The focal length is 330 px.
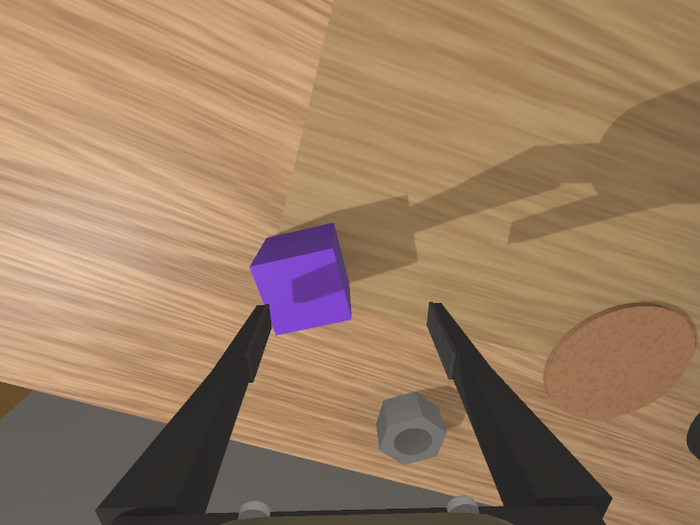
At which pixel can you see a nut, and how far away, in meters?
(410, 440), 0.224 meters

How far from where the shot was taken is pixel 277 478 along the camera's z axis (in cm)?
47.0

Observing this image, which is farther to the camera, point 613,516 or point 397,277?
point 613,516

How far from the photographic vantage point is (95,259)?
0.572 ft

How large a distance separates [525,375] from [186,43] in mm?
259

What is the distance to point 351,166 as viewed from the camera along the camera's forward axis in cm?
15.9

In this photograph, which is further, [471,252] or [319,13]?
[471,252]

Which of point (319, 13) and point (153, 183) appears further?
point (153, 183)

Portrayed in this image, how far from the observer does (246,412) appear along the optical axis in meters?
0.22

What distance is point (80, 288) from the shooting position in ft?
0.59

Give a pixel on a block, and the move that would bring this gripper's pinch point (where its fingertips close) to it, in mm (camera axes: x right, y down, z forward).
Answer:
(303, 279), offset (-20, -14, 6)

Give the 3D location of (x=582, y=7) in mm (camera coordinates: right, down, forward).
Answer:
(96, -105, 136)

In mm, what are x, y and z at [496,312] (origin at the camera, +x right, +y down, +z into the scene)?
(86, 29, 196)

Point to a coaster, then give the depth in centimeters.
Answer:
(618, 360), 20.8 centimeters

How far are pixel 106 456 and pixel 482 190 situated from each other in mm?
520

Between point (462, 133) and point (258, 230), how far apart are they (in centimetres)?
11.0

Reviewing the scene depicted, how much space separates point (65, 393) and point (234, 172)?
0.609 feet

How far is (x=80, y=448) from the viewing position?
405mm

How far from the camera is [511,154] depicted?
159mm

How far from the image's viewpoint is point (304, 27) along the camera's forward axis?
5.36 inches
